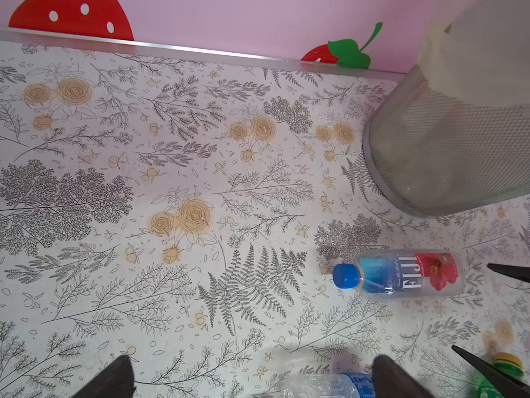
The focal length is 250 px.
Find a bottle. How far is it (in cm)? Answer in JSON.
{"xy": [393, 272], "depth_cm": 30.2}
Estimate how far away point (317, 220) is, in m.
0.366
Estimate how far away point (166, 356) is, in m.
0.278
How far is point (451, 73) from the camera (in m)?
0.250
